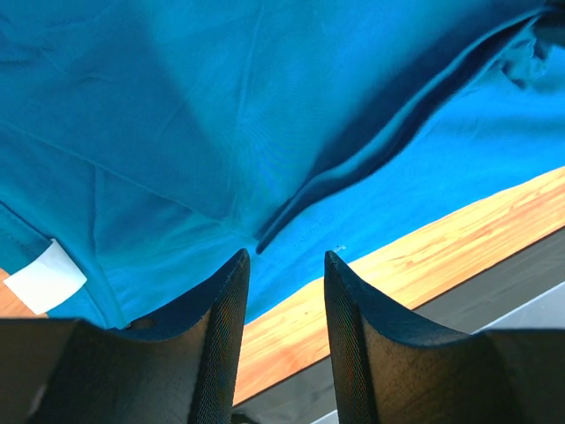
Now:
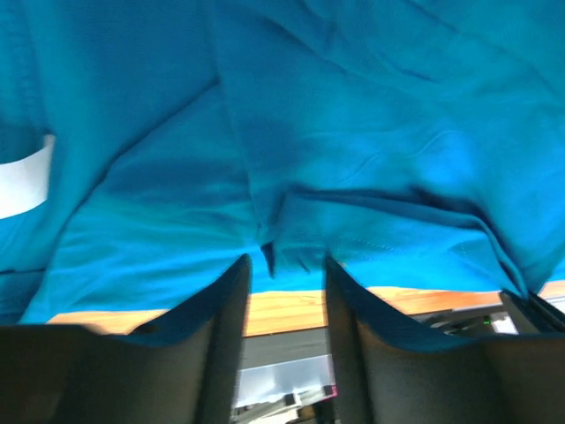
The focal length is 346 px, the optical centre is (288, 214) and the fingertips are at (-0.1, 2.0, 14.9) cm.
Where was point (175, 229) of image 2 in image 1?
[178, 256]
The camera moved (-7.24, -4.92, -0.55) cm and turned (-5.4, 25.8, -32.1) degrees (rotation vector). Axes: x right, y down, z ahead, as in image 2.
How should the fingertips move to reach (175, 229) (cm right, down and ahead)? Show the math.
Match in image 1: (178, 256)
Lens distortion: small
With the camera's turn undone = (178, 256) rotated by (5.4, -25.8, 32.1) degrees = (-28, 95)
Disparity in x = -28 - 175 = -203 px
Pixels from centre = -28 - 288 = -316 px
Depth = (focal length * move right - pixels from centre * move ahead) / disparity = (346 * (-7.24) - (-316) * (-0.55)) / (-203) = (-2505.04 - 173.8) / (-203) = -2678.84 / (-203) = 13.2 cm
Right of the camera = (x - centre x) * depth / focal length = (175 - 288) * 13.2 / 346 = -4.3 cm
Down from the camera = (y - centre y) * depth / focal length = (229 - 214) * 13.2 / 346 = 0.6 cm
From the fingertips = (right, down, depth) - fingertips = (-4.3, 0.6, 13.2) - (-0.1, 2.0, 14.9) = (-4.2, -1.4, -1.7) cm
Between the fingers? no
